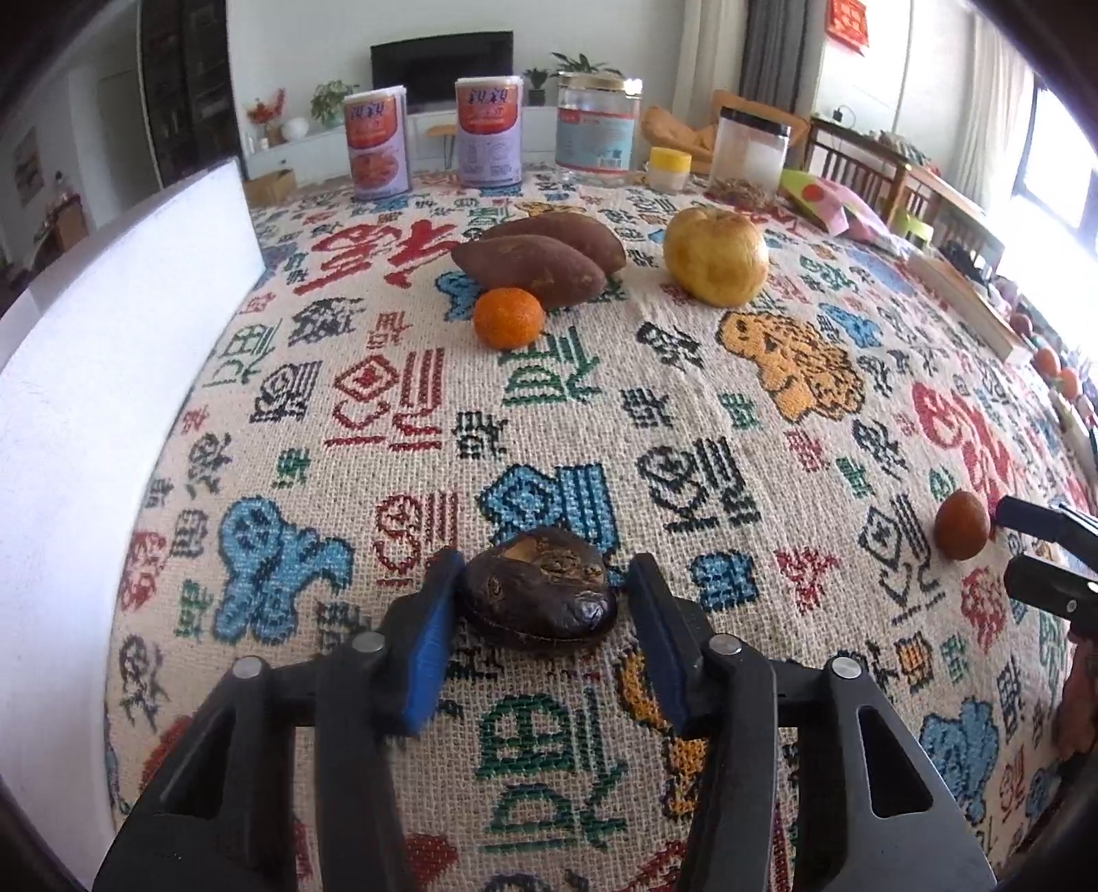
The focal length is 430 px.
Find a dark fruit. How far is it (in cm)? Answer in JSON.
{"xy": [539, 594], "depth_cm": 9.7}
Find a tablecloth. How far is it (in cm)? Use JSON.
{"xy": [618, 426], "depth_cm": 16.3}
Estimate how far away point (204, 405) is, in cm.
16.6
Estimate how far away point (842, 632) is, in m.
0.109
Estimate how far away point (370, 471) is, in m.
0.146
